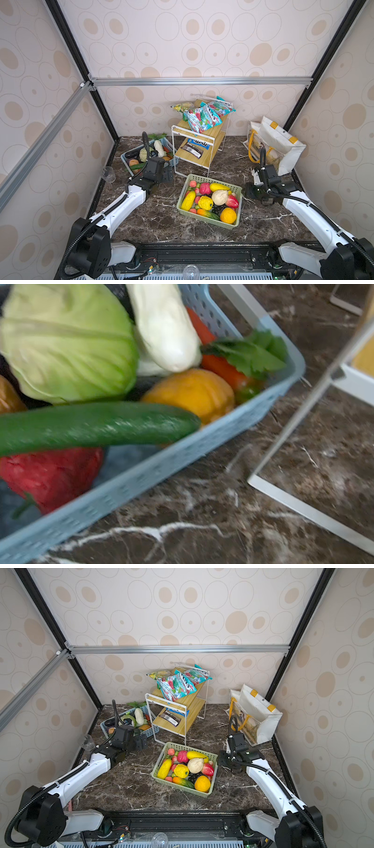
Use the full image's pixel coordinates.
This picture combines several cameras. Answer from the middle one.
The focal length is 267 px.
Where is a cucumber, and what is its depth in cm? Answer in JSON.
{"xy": [58, 430], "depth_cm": 17.6}
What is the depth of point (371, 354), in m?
0.125
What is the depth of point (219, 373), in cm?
25.2
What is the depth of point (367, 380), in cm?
12.0
